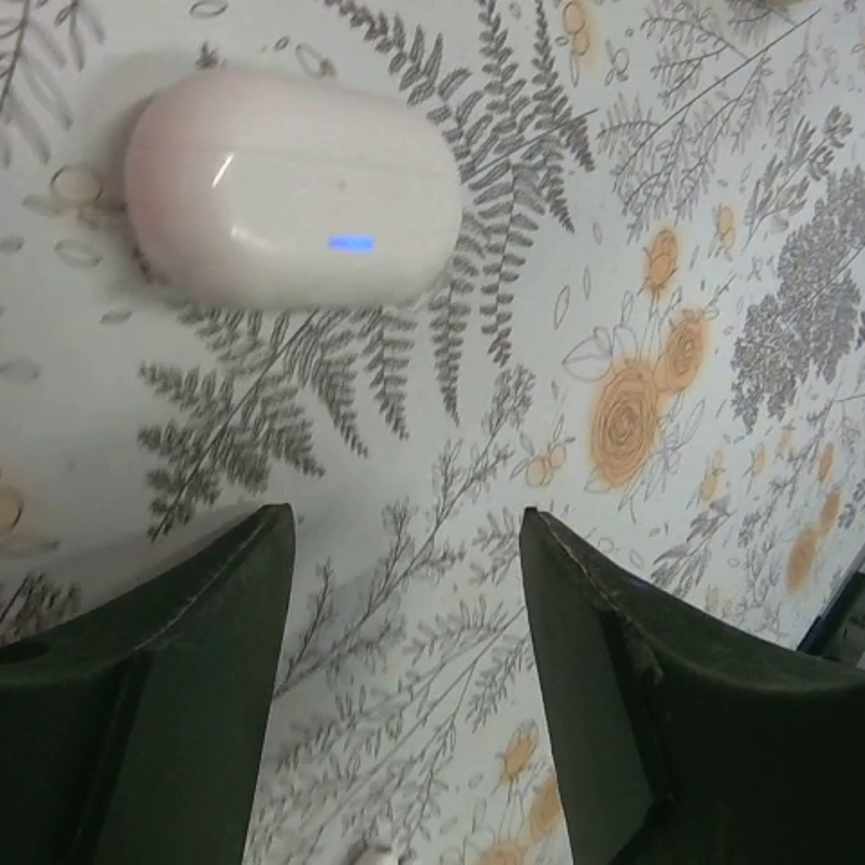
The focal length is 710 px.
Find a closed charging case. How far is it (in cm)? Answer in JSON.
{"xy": [291, 186], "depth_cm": 11.6}
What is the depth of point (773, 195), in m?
0.284
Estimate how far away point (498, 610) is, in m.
0.215
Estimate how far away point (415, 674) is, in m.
0.196
